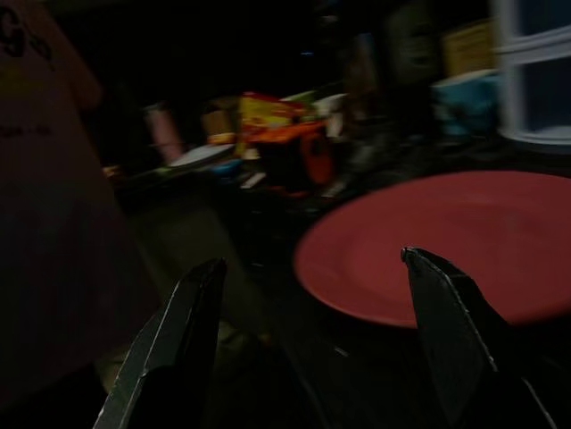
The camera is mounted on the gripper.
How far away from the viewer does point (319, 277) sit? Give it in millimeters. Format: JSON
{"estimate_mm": 267}
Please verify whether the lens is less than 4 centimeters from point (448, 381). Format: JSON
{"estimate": false}
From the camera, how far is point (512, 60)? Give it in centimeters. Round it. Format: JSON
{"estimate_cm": 39}
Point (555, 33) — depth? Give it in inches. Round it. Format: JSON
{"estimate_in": 14}
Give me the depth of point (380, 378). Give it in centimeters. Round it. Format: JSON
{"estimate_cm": 18}
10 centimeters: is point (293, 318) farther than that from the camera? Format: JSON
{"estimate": true}
